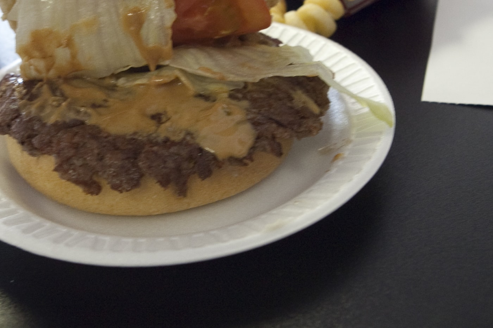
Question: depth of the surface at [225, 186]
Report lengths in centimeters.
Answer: 23.3 centimeters

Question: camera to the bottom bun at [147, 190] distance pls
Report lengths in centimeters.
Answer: 22.6 centimeters

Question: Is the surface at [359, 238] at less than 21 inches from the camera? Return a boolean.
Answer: True

